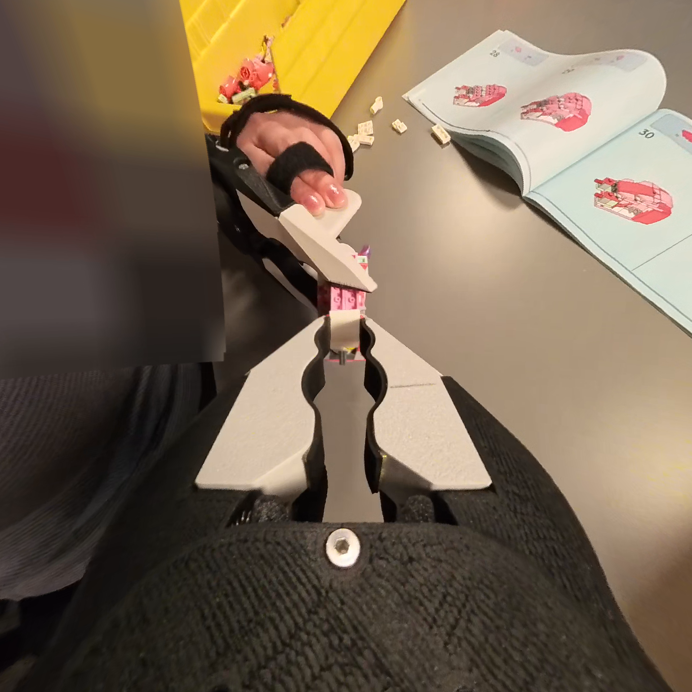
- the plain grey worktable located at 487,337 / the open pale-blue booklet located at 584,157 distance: 17.9 centimetres
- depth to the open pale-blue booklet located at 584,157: 24.5 centimetres
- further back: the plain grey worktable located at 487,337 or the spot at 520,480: The plain grey worktable located at 487,337
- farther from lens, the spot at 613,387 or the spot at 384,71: The spot at 384,71
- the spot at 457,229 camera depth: 25.9 centimetres
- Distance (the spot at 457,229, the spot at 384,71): 24.7 centimetres
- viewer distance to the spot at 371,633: 4.1 centimetres
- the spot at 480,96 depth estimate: 29.6 centimetres
